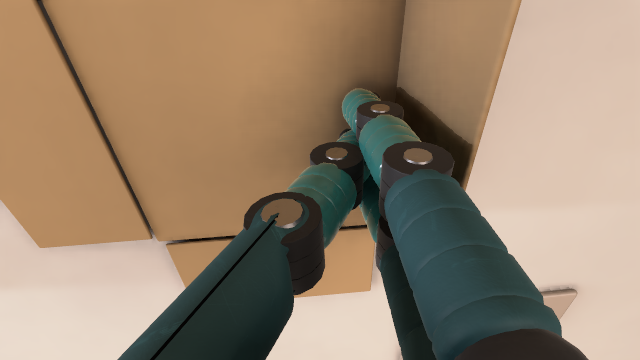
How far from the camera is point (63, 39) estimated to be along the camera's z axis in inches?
4.43

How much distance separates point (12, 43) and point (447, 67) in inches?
5.88

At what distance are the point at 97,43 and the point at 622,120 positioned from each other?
9.42 inches

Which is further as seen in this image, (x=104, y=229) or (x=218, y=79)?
(x=104, y=229)

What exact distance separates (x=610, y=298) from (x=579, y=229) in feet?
0.354

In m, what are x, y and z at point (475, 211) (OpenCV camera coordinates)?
(0.032, 0.006, 0.063)

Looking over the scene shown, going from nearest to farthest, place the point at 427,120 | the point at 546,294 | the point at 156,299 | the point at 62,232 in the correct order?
the point at 427,120, the point at 62,232, the point at 156,299, the point at 546,294

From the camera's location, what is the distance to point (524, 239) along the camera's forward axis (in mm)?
201

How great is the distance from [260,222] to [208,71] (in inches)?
3.08

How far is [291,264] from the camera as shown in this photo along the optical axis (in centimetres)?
7.4

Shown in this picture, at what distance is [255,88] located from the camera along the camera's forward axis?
12.8 cm

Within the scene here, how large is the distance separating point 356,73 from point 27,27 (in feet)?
0.392

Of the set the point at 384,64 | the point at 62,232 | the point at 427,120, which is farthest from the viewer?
the point at 62,232

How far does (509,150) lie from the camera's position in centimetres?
16.0

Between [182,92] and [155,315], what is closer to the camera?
[182,92]

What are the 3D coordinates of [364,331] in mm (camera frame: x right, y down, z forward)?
(36, 124, 251)

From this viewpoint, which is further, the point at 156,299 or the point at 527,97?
the point at 156,299

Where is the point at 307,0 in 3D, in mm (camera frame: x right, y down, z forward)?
(-5, -65, 111)

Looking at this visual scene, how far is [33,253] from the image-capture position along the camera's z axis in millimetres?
175

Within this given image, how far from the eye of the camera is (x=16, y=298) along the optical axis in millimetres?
195

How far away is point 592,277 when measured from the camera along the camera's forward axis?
0.232 m

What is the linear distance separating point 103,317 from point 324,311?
15.5cm

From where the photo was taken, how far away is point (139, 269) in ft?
0.620
